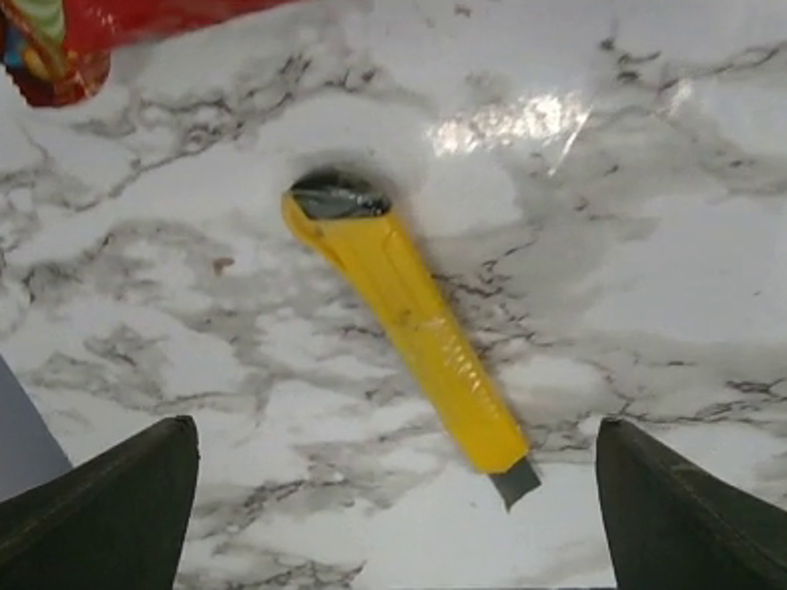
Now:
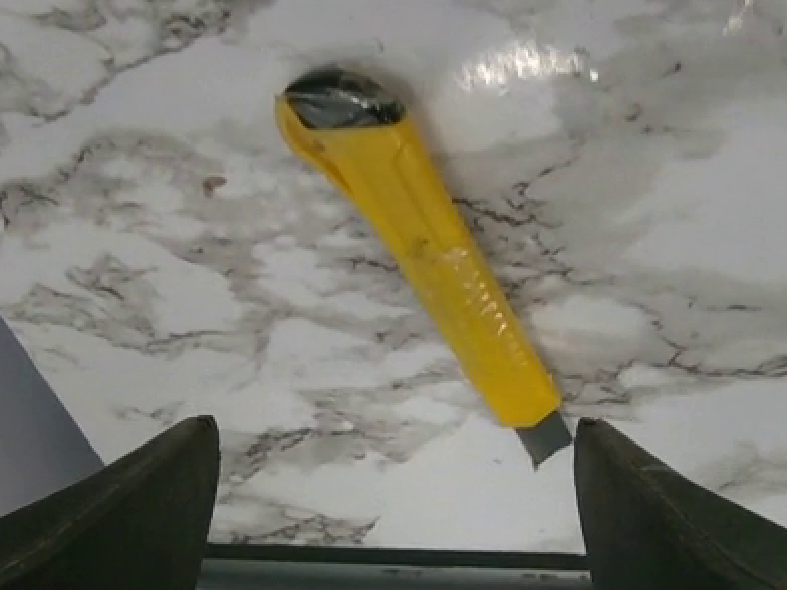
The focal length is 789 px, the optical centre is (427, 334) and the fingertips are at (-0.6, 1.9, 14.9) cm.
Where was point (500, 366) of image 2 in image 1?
[475, 418]
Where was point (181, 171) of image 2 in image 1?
[195, 253]
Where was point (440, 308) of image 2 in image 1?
[422, 368]
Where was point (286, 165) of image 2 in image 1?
[288, 248]
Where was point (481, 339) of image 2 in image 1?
[458, 395]
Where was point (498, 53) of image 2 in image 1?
[469, 156]
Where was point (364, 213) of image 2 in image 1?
[355, 288]
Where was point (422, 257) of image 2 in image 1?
[406, 325]
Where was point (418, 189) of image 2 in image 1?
[403, 268]
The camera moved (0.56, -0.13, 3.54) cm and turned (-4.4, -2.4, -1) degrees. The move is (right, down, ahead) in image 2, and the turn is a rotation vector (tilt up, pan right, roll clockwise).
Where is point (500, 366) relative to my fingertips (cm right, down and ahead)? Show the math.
Match in image 1: (475, 418)
Lens distortion: small
Without the rotation = (475, 418) rotated by (4.4, 2.4, 1) degrees = (507, 358)
Disparity in y = 358 - 366 = -8 px, too small to triangulate
Depth by eye ≈ 23.9 cm
Right of the camera = (x - centre x) * depth / focal length = (500 - 427) * 23.9 / 789 = 2.2 cm
Down from the camera = (y - centre y) * depth / focal length = (366 - 334) * 23.9 / 789 = 1.0 cm
From the fingertips = (right, down, depth) - fingertips = (2.2, 1.0, 23.9) - (-0.6, 1.9, 14.9) = (2.8, -0.9, 9.0) cm
Is that point where the fingertips would close? no
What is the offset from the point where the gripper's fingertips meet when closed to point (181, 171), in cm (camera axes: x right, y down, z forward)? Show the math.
Match in image 1: (195, 253)
Lens distortion: small
Without the rotation = (195, 253) rotated by (4.4, 2.4, 1) degrees = (230, 189)
Disparity in x = 230 - 181 = 49 px
Pixels from centre = 230 - 427 = -197 px
Depth = (focal length * move right - pixels from centre * move ahead) / disparity = (789 * 0.56 - (-197) * 3.54) / 49 = (441.84 - (-697.38)) / 49 = 1139.22 / 49 = 23.2 cm
Right of the camera = (x - centre x) * depth / focal length = (181 - 427) * 23.2 / 789 = -7.2 cm
Down from the camera = (y - centre y) * depth / focal length = (171 - 334) * 23.2 / 789 = -4.8 cm
From the fingertips = (right, down, depth) - fingertips = (-7.2, -4.8, 23.2) - (-0.6, 1.9, 14.9) = (-6.6, -6.7, 8.3) cm
Is that point where the fingertips would close? no
